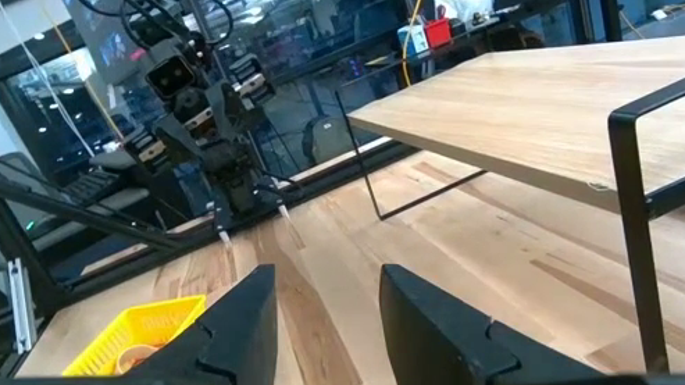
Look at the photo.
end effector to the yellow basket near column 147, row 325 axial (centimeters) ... 31.1
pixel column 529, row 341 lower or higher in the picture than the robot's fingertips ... lower
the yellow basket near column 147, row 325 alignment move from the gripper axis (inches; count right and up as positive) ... -6.7, -9.2
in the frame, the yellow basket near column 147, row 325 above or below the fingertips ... below
